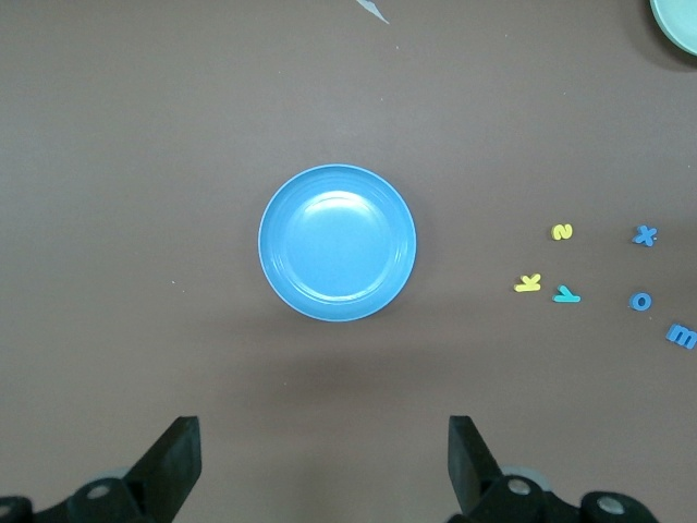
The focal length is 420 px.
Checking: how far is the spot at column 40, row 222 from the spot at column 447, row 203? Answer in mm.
528mm
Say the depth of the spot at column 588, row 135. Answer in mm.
537mm
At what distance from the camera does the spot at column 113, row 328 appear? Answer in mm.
563mm
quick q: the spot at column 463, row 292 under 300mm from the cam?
no
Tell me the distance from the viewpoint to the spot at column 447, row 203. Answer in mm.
547mm
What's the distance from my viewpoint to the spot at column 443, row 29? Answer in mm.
518mm
